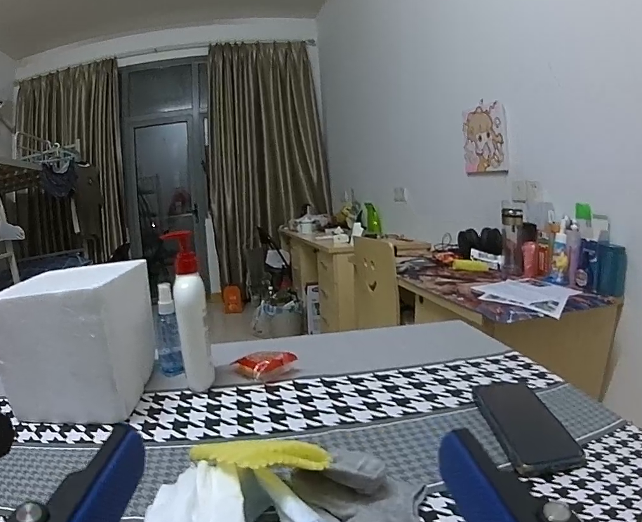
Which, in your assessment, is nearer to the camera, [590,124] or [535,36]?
[590,124]

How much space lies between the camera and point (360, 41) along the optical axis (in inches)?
108.30

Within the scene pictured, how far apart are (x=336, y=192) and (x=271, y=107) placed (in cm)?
112.8

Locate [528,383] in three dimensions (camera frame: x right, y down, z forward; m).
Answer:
(0.278, 0.150, 0.444)

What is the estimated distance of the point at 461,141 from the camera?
171.5 cm

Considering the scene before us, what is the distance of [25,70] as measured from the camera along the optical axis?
120.83 inches

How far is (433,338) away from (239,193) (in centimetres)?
346.7

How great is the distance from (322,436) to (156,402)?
0.700 feet

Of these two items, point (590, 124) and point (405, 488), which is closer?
point (405, 488)

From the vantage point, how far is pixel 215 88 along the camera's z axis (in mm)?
3661

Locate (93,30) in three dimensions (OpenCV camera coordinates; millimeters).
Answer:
(-2282, -2572, 3069)

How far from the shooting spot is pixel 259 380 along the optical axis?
1.588ft

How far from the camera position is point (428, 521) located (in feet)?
0.763

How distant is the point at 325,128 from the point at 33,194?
319.0cm

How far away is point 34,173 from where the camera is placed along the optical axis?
244.9 centimetres

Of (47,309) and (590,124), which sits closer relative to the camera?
(47,309)

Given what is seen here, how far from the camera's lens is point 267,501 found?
0.243 metres

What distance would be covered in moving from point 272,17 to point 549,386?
443.3 centimetres

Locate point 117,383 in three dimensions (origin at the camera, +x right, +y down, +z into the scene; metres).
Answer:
(-0.221, 0.127, 0.366)

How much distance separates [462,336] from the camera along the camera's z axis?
627 mm

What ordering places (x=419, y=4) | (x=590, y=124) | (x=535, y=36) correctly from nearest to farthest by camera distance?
1. (x=590, y=124)
2. (x=535, y=36)
3. (x=419, y=4)

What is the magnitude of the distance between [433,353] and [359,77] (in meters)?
2.843

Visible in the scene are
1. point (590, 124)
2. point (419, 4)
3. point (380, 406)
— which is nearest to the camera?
point (380, 406)
